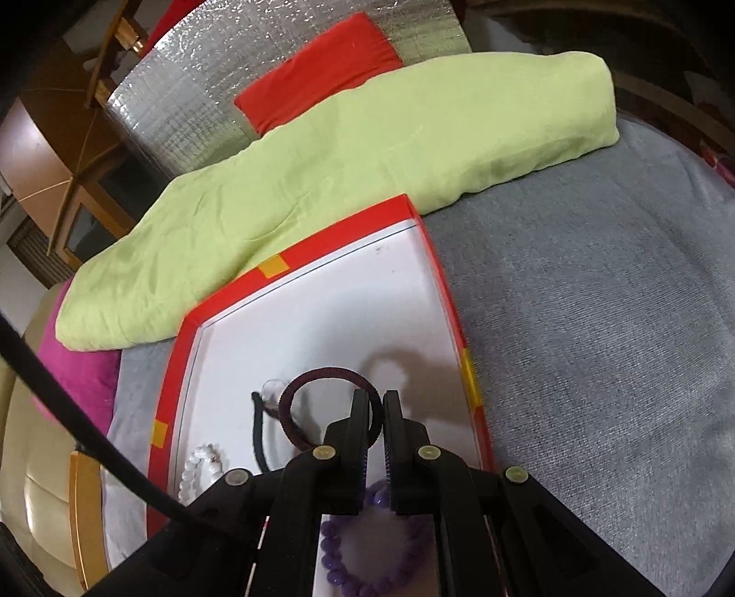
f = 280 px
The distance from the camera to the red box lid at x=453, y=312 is 12.0 centimeters.
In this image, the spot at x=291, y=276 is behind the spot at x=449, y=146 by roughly 5.6 centimeters.
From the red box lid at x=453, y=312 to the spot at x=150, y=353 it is 43.1 centimeters.
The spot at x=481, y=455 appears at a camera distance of 10.2 centimeters.
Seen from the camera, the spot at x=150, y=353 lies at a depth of 32.9 centimeters.
